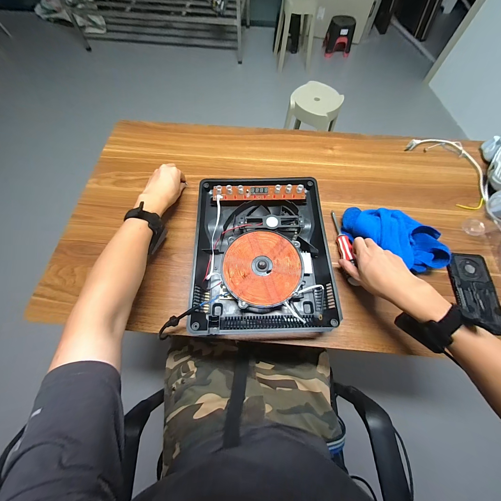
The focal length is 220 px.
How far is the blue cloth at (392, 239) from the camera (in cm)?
48.1
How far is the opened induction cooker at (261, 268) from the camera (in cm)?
46.2
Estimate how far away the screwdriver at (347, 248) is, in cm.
48.2
